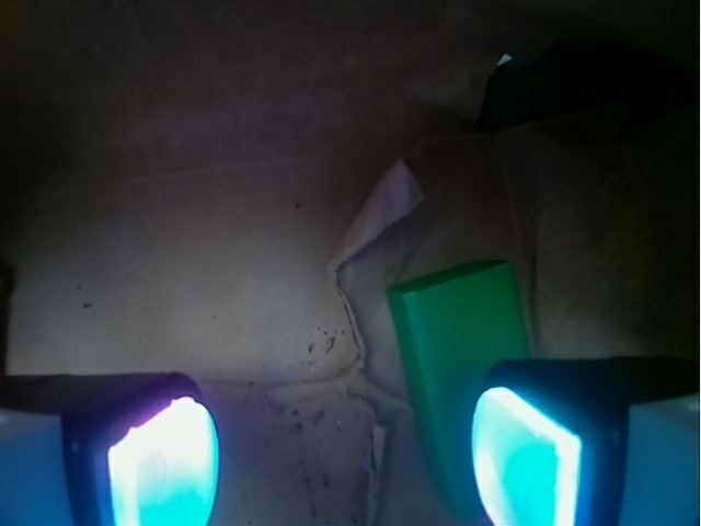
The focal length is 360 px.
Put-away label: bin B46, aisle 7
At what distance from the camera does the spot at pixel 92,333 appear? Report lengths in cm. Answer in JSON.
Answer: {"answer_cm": 9.4}
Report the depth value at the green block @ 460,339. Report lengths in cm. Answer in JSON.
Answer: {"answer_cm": 8.4}
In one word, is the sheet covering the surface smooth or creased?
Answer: Creased
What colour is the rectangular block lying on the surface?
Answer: Green
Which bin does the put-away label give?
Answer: The label gives bin B46.
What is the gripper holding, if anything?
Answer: The gripper isn't holding anything.
